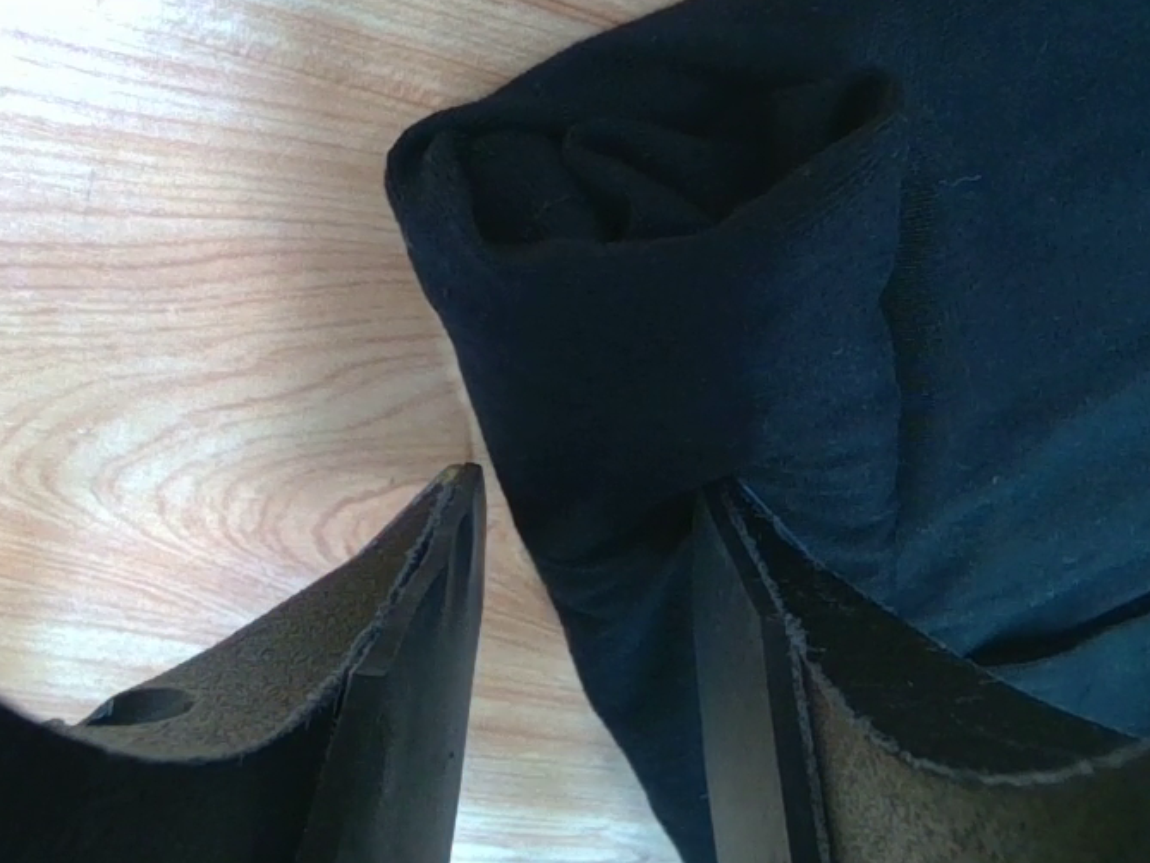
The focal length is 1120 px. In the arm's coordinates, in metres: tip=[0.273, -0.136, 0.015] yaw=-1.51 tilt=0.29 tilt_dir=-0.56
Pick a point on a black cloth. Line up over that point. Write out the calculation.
Black cloth: at (1094, 231)
Going straight down, the gripper lands at: (587, 498)
Error right in the picture ~ 0.064 m
Error up in the picture ~ 0.034 m
Picture right, in the arm's axes = (cos(yaw), sin(yaw)) = (cos(-1.51), sin(-1.51)) = (0.061, -0.998)
Picture up, in the arm's axes = (-sin(yaw), cos(yaw)) = (0.998, 0.061)
Move = error right * picture right + error up * picture up = 0.064 * (0.061, -0.998) + 0.034 * (0.998, 0.061) = (0.038, -0.062) m
Target = tip + move = (0.273, -0.136) + (0.038, -0.062) = (0.311, -0.198) m
Length of the move = sqrt(0.038**2 + (-0.062)**2) = 0.073 m
Lined up already (within 0.02 m)? 0.073 >= 0.02, so no
